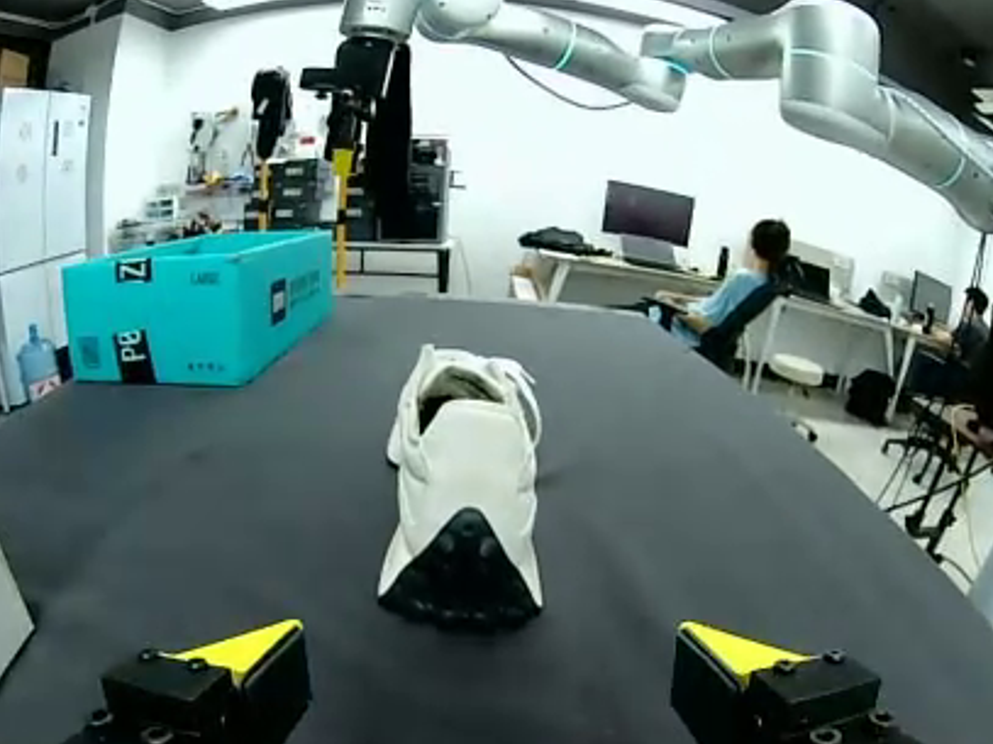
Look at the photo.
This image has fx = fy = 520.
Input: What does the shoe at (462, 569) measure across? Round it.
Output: Edge to edge, the shoe at (462, 569) spans 7 centimeters.
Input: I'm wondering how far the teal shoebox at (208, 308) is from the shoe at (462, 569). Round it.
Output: The Euclidean distance from the shoe at (462, 569) to the teal shoebox at (208, 308) measures 45 centimeters.
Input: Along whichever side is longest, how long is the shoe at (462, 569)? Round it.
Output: The estimated length of the shoe at (462, 569) is 15 centimeters.
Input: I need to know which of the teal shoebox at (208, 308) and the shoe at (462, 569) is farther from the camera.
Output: Looking at the teal shoebox at (208, 308) and the shoe at (462, 569), the one further back is the teal shoebox.
